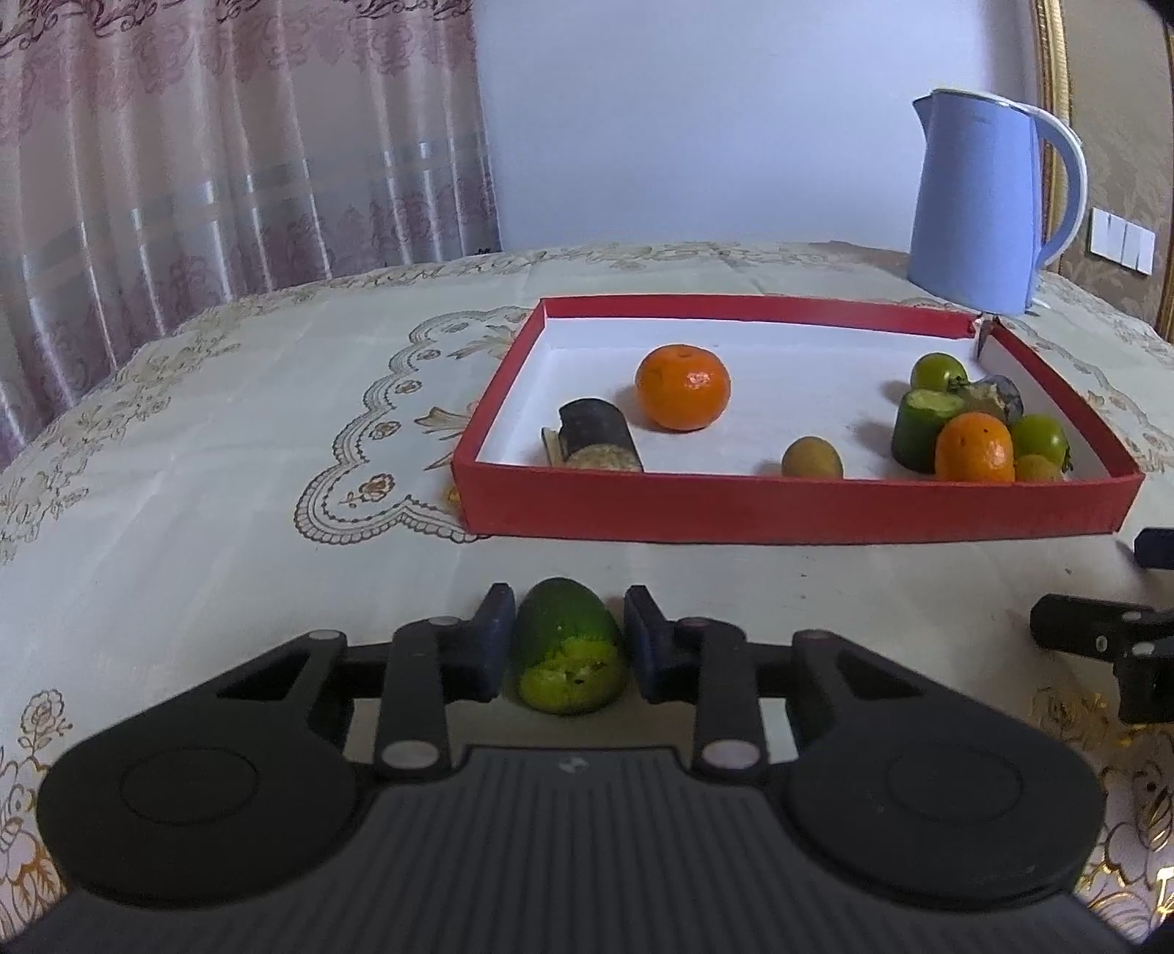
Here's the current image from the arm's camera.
Operator: Please state where the pale blue kettle is relative to the camera as three numbers (x, y, z) in cm, using axes x right, y down, z forward.
Robot: 40.0, -21.1, 39.4
